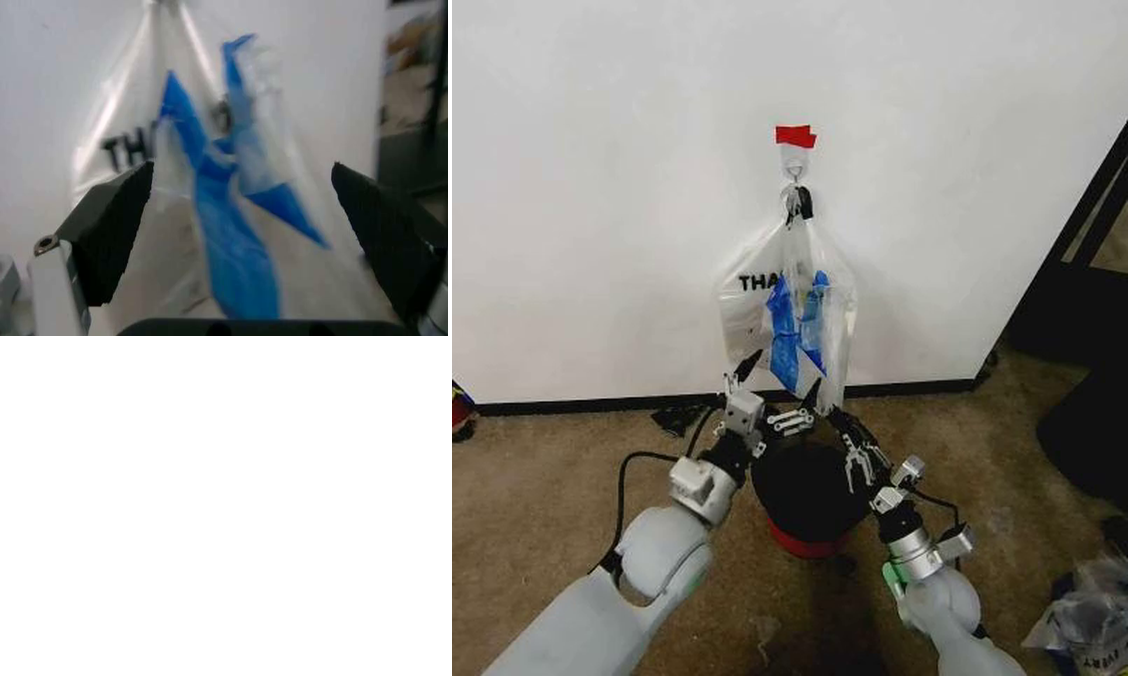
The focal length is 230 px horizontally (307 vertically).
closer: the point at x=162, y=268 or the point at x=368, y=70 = the point at x=162, y=268
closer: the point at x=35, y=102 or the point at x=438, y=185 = the point at x=35, y=102
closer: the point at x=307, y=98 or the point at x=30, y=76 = the point at x=30, y=76
